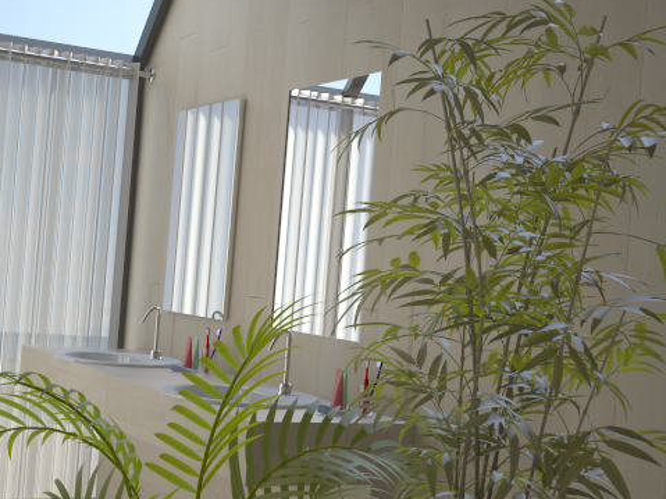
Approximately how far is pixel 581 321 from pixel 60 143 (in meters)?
3.93

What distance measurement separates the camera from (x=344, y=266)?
4030mm

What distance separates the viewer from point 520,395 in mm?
2286

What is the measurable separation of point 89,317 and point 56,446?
0.61 m

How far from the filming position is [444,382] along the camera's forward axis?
2291 mm

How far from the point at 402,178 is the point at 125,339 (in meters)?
2.48

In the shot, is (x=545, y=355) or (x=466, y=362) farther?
(x=466, y=362)

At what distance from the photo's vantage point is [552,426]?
3.03m

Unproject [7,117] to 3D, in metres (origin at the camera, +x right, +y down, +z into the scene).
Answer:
(-1.45, -0.59, 5.49)

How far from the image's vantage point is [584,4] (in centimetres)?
306

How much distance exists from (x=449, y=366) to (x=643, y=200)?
0.85m

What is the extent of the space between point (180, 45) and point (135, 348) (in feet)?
4.60

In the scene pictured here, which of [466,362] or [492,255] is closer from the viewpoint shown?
[492,255]

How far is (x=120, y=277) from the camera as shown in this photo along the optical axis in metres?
5.71

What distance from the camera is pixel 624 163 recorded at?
2.88m

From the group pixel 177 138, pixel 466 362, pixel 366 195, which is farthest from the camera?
pixel 177 138

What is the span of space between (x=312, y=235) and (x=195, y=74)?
138cm

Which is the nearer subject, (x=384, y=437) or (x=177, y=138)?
(x=384, y=437)

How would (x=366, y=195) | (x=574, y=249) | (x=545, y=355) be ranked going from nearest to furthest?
1. (x=545, y=355)
2. (x=574, y=249)
3. (x=366, y=195)

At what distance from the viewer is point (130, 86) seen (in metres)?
5.74

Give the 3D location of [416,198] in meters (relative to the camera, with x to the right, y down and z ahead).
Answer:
(0.17, -0.10, 2.50)

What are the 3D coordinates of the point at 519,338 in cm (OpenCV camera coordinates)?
(36, 17, 240)

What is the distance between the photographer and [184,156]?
5.29 meters
